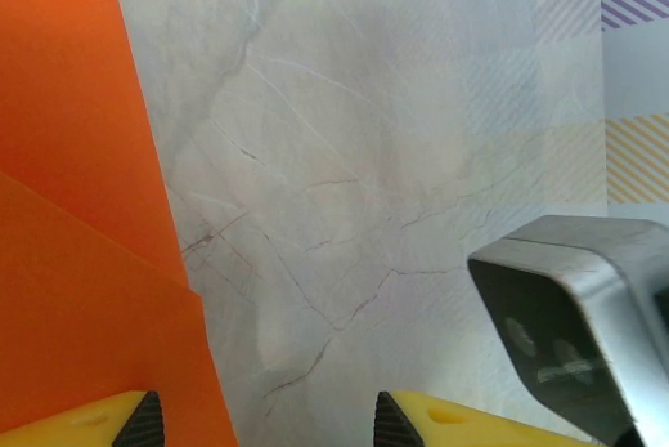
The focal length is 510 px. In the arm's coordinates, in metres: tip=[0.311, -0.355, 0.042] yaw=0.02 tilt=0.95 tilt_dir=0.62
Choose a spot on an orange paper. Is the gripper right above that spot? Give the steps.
Orange paper: pixel (26, 295)
Going straight down, the gripper lands at: (196, 396)
Error right in the picture ≈ -0.036 m
Error up in the picture ≈ 0.025 m
Picture right, in the arm's axes = (cos(yaw), sin(yaw)) = (cos(0.02), sin(0.02)) = (1.000, 0.020)
Picture up, in the arm's axes = (-sin(yaw), cos(yaw)) = (-0.020, 1.000)
Move = error right × picture right + error up × picture up = -0.036 × (1.000, 0.020) + 0.025 × (-0.020, 1.000) = (-0.036, 0.024) m
New position = tip + move = (0.311, -0.355) + (-0.036, 0.024) = (0.275, -0.331) m
Distance to move = √((-0.036)² + 0.024²) = 0.043 m
Lined up (within 0.02 m)? 0.043 ≥ 0.02, so no
